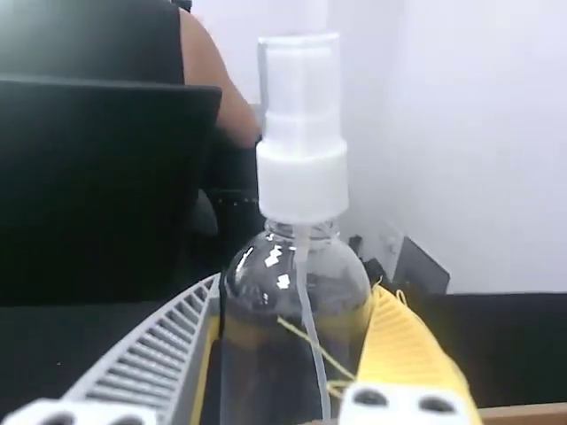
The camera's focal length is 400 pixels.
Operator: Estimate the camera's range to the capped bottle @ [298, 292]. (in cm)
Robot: 10.7 centimeters
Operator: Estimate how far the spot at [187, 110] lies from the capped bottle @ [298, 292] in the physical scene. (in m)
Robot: 0.521 meters
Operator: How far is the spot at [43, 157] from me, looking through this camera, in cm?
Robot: 55.1 centimeters
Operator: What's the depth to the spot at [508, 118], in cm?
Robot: 101.8 centimeters
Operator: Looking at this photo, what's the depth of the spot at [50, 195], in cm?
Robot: 58.7 centimeters
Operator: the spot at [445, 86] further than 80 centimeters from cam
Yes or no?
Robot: yes
